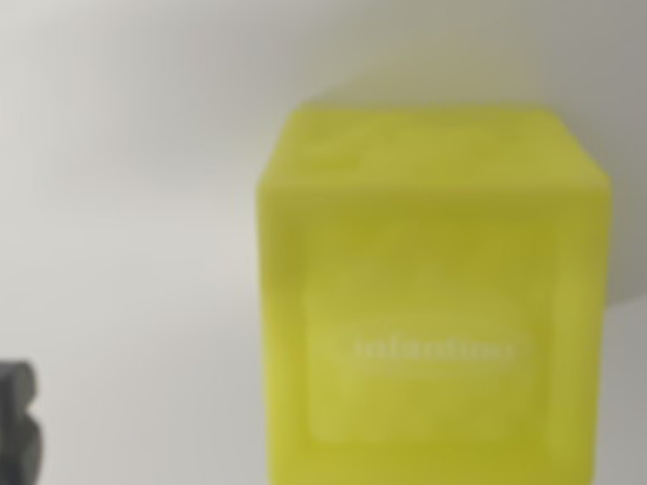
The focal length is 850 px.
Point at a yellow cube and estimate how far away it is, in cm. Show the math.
Location: (434, 237)
Opposite edges: (262, 300), (602, 300)
Span in the image = 602 - 262 = 340 px
Real span ≈ 5.3 cm
Depth = focal length · real span / span in the image = 850 · 5.3 / 340 = 13.2 cm
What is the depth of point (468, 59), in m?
0.175
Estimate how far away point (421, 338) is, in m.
0.133
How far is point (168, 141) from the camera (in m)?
0.180
